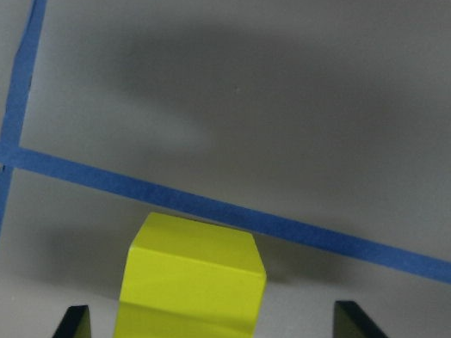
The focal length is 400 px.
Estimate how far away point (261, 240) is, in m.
0.188
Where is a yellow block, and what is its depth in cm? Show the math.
Pixel: (188, 301)
Edge pixels: (121, 289), (258, 316)
Span in the image = √((258 - 121)² + (316 - 289)²) = 140 px
Real span ≈ 4.9 cm
Distance from the camera = focal length · real span / span in the image = 400 · 4.9 / 140 = 14.0 cm
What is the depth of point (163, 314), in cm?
14.0
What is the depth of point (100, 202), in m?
0.191
